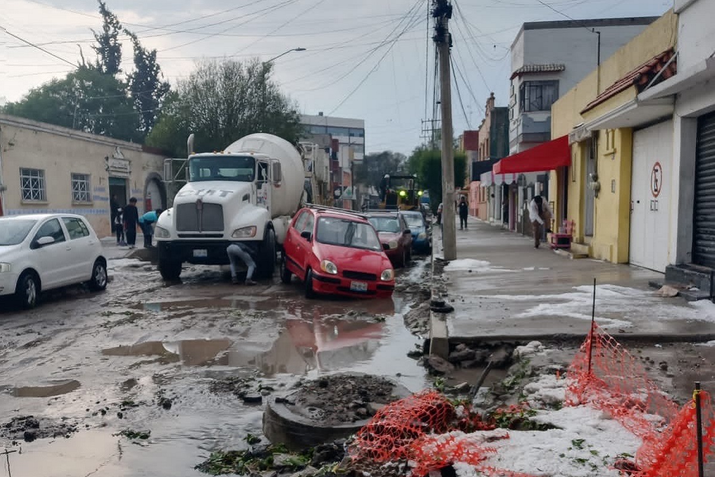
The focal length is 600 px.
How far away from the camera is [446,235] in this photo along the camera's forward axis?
16203 mm

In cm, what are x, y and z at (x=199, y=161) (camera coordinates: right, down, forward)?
(-383, -187, 1454)

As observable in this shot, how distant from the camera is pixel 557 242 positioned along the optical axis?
17.8 meters

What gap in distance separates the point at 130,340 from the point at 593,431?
6107 millimetres

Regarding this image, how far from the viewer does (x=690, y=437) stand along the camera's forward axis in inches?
129

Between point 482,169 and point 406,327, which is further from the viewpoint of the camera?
point 482,169

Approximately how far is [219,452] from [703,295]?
745 centimetres

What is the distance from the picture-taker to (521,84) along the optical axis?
27188mm

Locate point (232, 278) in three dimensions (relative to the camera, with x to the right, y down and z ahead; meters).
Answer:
(-2.93, 0.94, 14.02)

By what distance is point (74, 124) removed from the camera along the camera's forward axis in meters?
51.7

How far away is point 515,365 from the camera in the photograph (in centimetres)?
646

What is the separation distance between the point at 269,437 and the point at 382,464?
1.37 metres

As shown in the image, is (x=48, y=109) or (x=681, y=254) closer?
(x=681, y=254)

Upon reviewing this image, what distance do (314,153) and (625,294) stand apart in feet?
42.4

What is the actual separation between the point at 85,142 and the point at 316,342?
23.2 meters

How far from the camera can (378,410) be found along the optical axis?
476 centimetres

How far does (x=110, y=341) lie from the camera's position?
7.98 m

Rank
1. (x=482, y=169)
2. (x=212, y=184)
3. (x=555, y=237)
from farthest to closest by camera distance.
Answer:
1. (x=482, y=169)
2. (x=555, y=237)
3. (x=212, y=184)

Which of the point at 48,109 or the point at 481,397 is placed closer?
the point at 481,397

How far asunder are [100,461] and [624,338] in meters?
5.57

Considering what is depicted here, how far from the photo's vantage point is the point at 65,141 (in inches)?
1007

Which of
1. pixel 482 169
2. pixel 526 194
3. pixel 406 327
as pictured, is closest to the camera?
pixel 406 327

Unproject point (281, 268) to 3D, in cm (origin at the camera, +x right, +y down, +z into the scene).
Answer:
(-169, 67, 1339)
